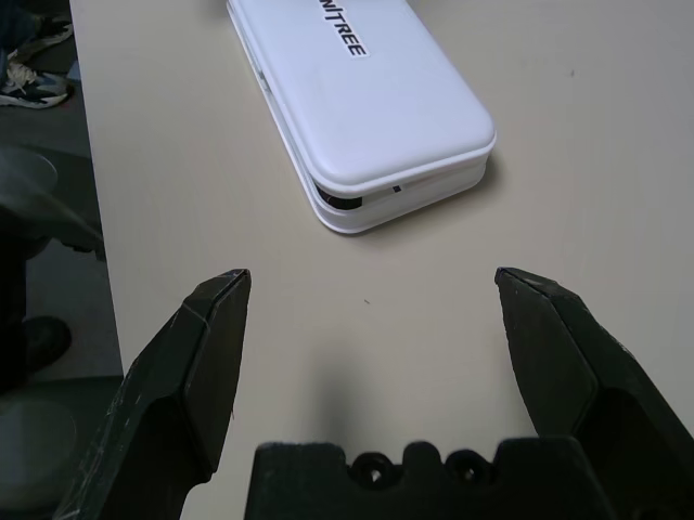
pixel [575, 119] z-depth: 8 inches
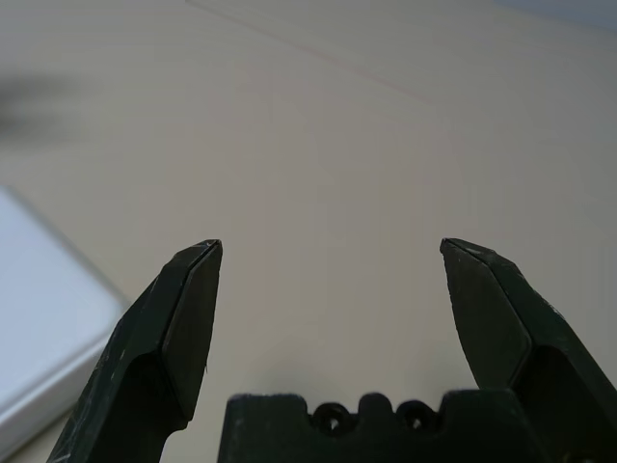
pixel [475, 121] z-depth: 16 inches
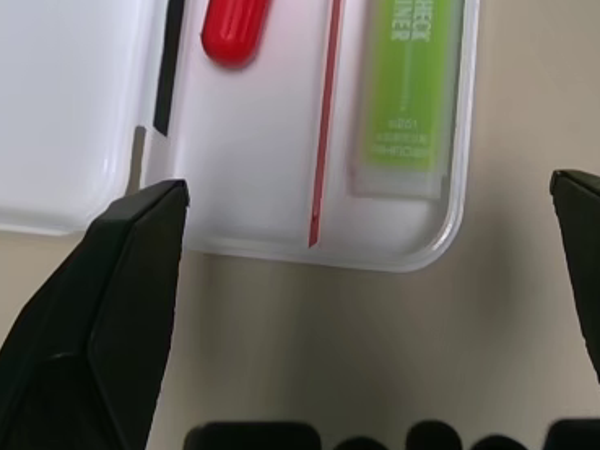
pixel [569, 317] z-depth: 6 inches
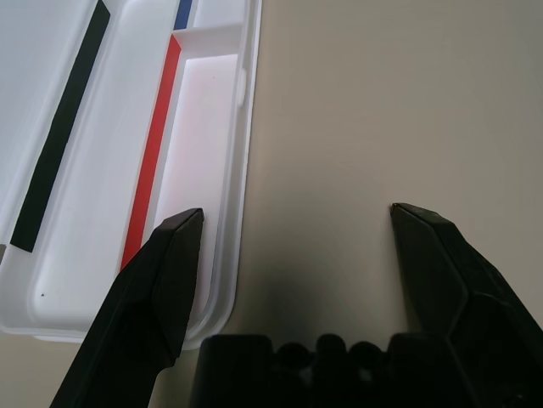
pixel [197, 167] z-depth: 5 inches
